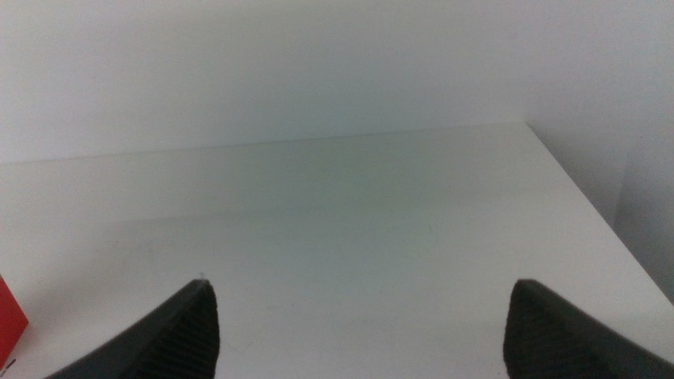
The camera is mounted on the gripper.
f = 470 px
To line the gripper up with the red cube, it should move 25 cm to the left and 15 cm down.
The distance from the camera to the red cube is 37 cm.
